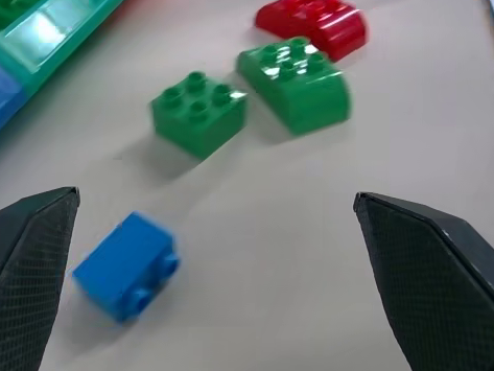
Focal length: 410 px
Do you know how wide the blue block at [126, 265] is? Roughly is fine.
The estimated width of the blue block at [126, 265] is 3 cm.
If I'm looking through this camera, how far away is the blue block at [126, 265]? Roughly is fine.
The distance from the camera to the blue block at [126, 265] comes out to 13 cm.
